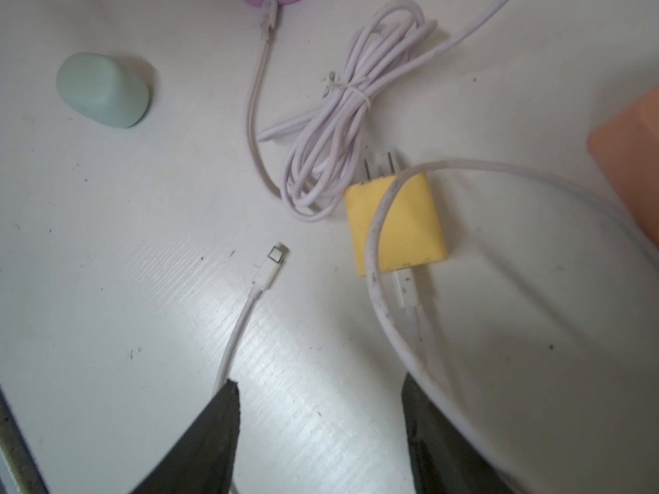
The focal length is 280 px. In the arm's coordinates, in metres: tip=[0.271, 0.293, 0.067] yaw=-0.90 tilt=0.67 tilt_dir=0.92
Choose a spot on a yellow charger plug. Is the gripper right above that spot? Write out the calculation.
Yellow charger plug: pixel (413, 243)
Going straight down, the gripper lands at: (339, 360)
Gap right in the picture ≈ 0.038 m
Gap up in the picture ≈ 0.054 m
Picture right, in the arm's axes = (cos(yaw), sin(yaw)) = (cos(-0.90), sin(-0.90)) = (0.622, -0.783)
Picture up, in the arm's axes = (-sin(yaw), cos(yaw)) = (0.783, 0.622)
Move = gap right · picture right + gap up · picture up = 0.038 · (0.622, -0.783) + 0.054 · (0.783, 0.622) = (0.066, 0.004) m
New position = tip + move = (0.271, 0.293) + (0.066, 0.004) = (0.337, 0.297) m
Distance to move = √(0.066² + 0.004²) = 0.066 m
Lined up (within 0.02 m)? 0.066 ≥ 0.02, so no
